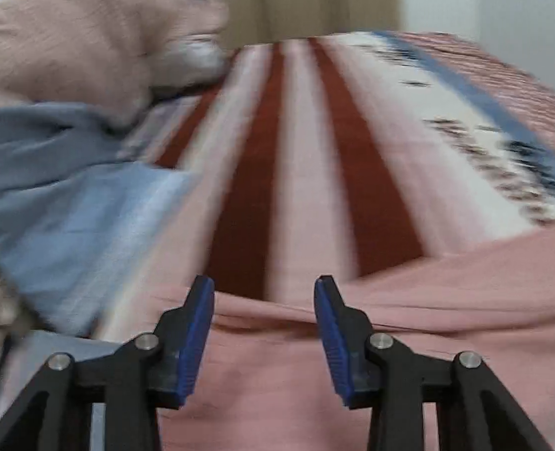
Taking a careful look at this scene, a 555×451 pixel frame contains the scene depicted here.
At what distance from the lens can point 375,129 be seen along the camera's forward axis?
0.415 m

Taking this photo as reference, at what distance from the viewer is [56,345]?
0.566 feet

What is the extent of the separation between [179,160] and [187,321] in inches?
15.98

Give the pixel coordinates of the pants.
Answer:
[416,317]

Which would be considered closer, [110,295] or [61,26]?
[110,295]

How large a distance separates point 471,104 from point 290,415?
1.878 feet

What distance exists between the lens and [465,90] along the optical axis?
0.507 meters

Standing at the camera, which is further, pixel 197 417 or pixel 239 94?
pixel 239 94

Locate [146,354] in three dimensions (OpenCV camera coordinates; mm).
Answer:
(-33, 34, 69)

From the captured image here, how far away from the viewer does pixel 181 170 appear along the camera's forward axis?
0.424m

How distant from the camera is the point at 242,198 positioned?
1.119 ft

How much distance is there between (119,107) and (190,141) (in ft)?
0.557

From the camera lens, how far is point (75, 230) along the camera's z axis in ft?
0.792

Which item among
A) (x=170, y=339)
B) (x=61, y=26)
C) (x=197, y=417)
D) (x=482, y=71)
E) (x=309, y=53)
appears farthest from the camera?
(x=309, y=53)

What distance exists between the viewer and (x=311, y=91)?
1.880 feet

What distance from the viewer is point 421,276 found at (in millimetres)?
219

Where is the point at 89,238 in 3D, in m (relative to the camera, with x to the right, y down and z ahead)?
(-0.176, 0.015, 0.249)

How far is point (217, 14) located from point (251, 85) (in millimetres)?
323
